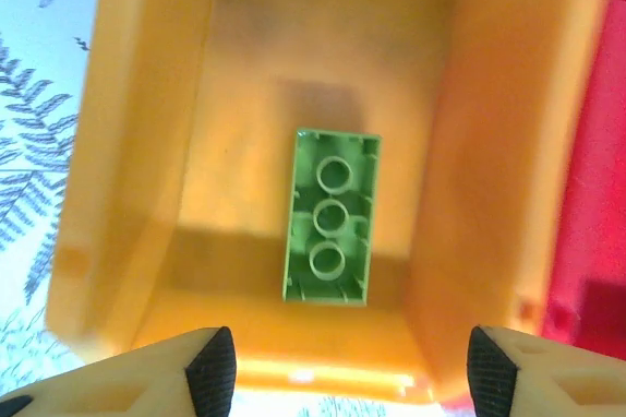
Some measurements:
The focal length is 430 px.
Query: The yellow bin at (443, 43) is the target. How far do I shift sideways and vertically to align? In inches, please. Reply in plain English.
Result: I'd say 1.6 inches right and 2.0 inches up.
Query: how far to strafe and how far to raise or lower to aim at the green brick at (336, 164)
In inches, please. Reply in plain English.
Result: Needs 0.2 inches left and 0.5 inches up to point at the green brick.
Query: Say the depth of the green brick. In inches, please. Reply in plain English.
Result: 6.2 inches from the camera.
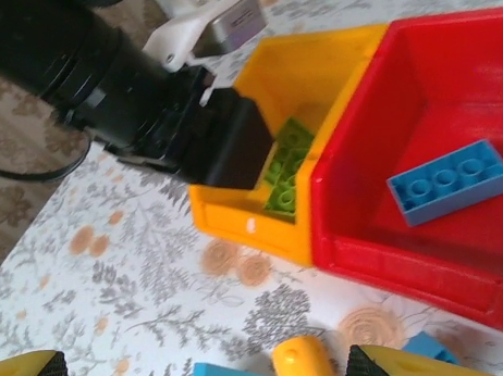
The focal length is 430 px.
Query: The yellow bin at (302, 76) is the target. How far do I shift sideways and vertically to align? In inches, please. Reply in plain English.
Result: I'd say 3.7 inches right and 0.6 inches up.
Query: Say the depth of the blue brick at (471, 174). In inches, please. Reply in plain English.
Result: 10.8 inches from the camera.
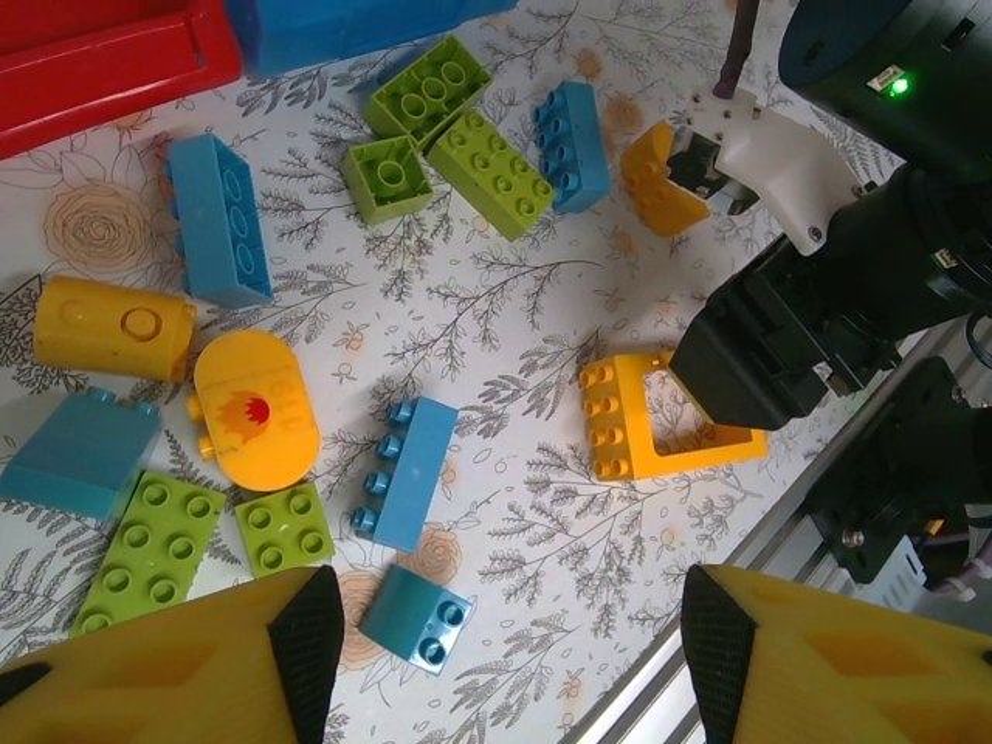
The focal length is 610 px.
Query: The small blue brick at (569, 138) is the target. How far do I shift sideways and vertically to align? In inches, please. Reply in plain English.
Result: I'd say 1.3 inches right and 1.7 inches up.
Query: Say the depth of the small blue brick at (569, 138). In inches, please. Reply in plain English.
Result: 12.8 inches from the camera.
